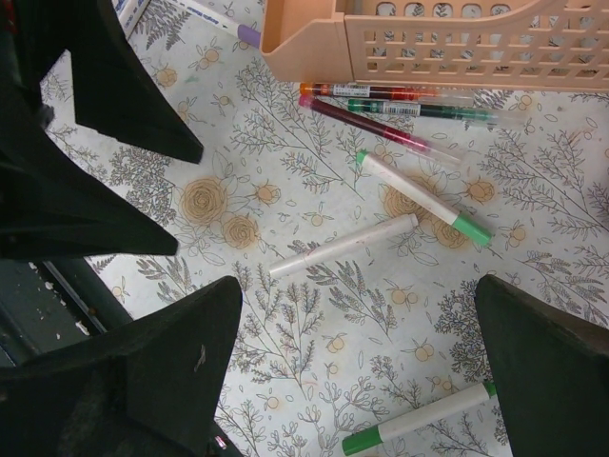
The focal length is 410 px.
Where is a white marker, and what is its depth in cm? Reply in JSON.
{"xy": [402, 224], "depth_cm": 31.9}
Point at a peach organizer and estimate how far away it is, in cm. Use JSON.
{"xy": [544, 45], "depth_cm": 27.0}
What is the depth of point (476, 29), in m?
0.26
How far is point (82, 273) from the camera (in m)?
0.35
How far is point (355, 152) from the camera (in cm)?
33.8
